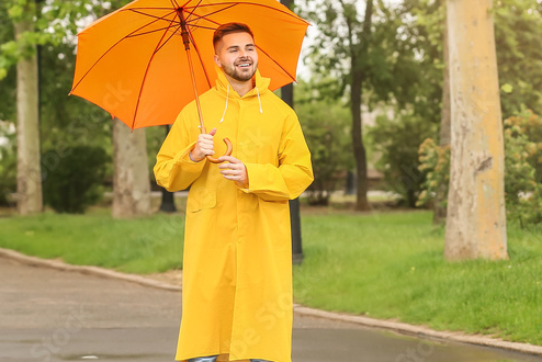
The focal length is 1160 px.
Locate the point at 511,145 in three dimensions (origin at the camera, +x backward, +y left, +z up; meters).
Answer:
(-17.94, -3.73, 0.55)

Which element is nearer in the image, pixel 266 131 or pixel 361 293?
pixel 266 131

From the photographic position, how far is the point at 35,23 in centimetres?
2170

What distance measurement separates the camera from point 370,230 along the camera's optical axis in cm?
2076

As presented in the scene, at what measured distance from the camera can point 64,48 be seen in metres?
33.4

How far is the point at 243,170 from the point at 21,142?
2213cm

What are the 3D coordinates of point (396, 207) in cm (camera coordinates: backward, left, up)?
(-3552, -384, -82)

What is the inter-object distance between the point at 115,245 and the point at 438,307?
28.2 feet

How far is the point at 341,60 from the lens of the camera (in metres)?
33.5

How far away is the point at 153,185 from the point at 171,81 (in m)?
40.4

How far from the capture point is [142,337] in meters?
11.1

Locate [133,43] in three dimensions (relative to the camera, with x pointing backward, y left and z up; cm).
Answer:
(-631, 74, 74)

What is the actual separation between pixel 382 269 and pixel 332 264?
1292 mm

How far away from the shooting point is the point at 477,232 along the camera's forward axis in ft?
45.1

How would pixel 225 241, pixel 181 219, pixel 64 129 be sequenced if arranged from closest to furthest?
pixel 225 241, pixel 181 219, pixel 64 129

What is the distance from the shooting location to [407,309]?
12560 millimetres

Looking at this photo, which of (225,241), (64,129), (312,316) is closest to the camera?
(225,241)

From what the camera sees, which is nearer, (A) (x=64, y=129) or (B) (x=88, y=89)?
(B) (x=88, y=89)

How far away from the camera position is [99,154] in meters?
33.0

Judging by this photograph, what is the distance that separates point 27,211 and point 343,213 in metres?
8.39

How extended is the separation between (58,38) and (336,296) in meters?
9.61

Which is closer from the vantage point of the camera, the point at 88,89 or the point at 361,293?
the point at 88,89

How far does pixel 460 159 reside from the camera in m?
13.9
